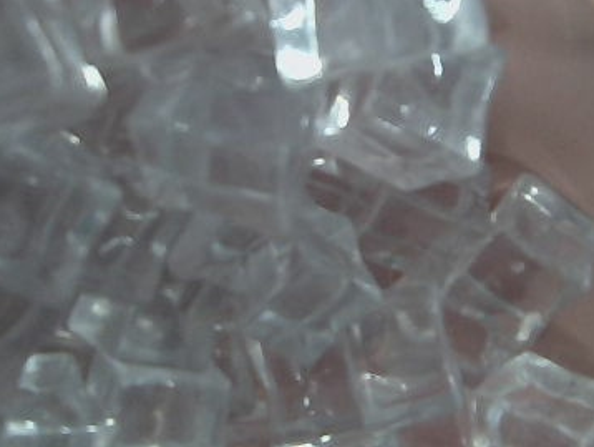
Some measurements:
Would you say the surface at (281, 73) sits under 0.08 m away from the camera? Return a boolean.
False
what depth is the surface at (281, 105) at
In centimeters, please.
12.2
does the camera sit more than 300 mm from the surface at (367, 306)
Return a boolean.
False
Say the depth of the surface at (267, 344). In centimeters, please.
14.9
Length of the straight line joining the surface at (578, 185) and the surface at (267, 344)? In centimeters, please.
6.7
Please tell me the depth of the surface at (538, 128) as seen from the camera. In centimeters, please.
14.3
